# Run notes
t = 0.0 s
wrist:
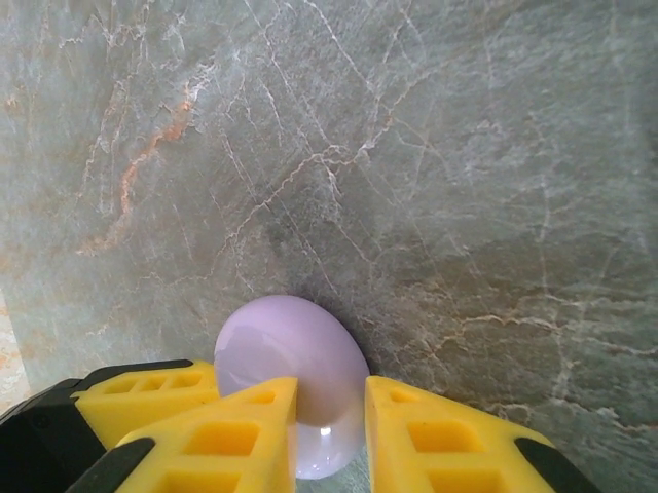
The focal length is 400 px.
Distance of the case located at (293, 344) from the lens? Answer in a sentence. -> The case located at (293, 344) lies at roughly 3.8 inches from the camera.
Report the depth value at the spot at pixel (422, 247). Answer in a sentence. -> Relative to the camera, the spot at pixel (422, 247) sits at a depth of 3.4 inches.
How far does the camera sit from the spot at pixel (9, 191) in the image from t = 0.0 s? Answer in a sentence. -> Seen from the camera, the spot at pixel (9, 191) in the image from t = 0.0 s lies at a depth of 13.5 inches.
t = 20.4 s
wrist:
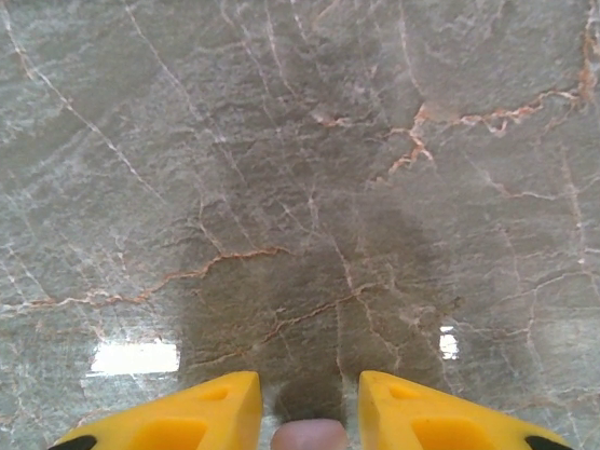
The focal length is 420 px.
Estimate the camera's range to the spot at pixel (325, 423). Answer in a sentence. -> The camera is separated from the spot at pixel (325, 423) by 3.6 inches.
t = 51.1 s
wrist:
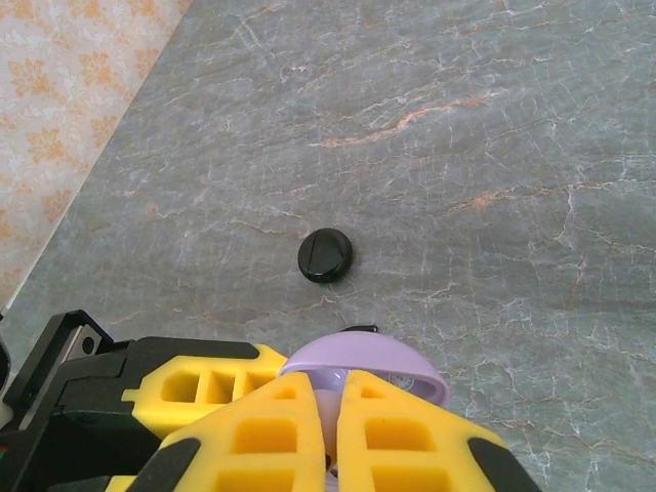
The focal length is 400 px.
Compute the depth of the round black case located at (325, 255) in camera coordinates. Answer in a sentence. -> The range from the camera to the round black case located at (325, 255) is 13.2 inches.
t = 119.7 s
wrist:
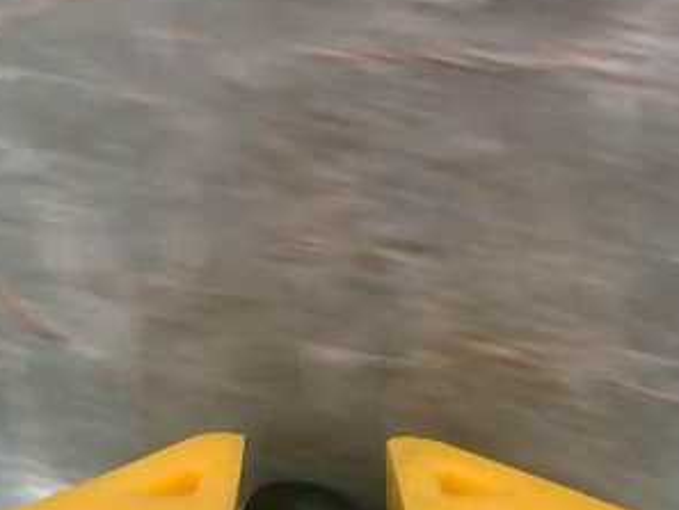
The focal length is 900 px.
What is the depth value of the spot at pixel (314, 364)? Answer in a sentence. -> In this image, the depth of the spot at pixel (314, 364) is roughly 3.7 inches.
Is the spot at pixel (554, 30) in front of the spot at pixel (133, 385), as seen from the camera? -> Yes.
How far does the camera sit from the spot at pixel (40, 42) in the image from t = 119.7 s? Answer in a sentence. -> The depth of the spot at pixel (40, 42) in the image from t = 119.7 s is 3.3 inches.
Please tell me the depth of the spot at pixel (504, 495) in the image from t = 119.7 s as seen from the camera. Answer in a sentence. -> The camera sees the spot at pixel (504, 495) in the image from t = 119.7 s at a depth of 3.1 inches.
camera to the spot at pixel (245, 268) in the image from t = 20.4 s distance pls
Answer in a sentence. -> As far as I can tell, the spot at pixel (245, 268) in the image from t = 20.4 s is 3.3 inches from the camera.
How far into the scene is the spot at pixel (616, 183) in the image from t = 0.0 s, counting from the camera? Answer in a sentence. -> The spot at pixel (616, 183) in the image from t = 0.0 s sits 2.4 inches from the camera.
